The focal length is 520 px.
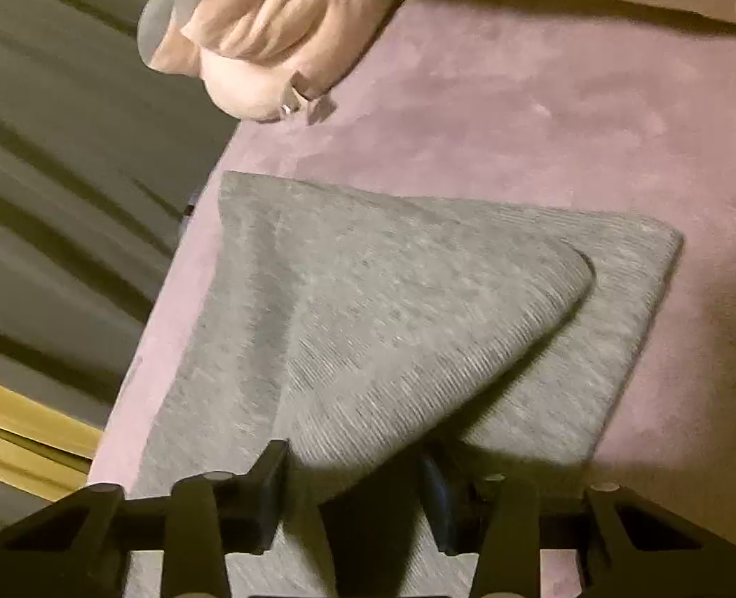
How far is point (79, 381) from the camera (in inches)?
45.37

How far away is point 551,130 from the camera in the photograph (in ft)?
0.640

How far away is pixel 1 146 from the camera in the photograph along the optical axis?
3.171 ft

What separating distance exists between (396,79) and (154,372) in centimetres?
32.3

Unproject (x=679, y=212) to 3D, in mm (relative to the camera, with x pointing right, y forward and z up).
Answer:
(98, 142, 29)

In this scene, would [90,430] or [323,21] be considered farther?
[90,430]

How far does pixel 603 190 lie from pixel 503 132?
0.211 feet

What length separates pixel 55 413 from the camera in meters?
1.117

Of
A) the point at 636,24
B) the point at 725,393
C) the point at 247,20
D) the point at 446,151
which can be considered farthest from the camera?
the point at 247,20

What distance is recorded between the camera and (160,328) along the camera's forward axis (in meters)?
0.475

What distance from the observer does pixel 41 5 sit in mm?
938

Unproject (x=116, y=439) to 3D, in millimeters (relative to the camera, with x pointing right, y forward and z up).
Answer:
(-251, 462, -137)

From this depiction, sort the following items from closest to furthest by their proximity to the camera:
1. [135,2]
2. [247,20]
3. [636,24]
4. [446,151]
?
1. [636,24]
2. [446,151]
3. [247,20]
4. [135,2]

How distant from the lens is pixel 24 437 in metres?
1.093

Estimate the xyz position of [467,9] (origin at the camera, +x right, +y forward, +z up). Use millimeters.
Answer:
(63, 284, 181)

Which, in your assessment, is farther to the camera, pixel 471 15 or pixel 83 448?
pixel 83 448

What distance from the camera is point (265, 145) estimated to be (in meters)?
0.443

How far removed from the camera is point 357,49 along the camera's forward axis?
34.6cm

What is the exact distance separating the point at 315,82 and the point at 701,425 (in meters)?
0.331

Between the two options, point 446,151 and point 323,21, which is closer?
point 446,151

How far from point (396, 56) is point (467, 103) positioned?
10.5 cm

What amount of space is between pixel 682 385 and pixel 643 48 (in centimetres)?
14.0

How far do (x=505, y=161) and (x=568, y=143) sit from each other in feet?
0.096
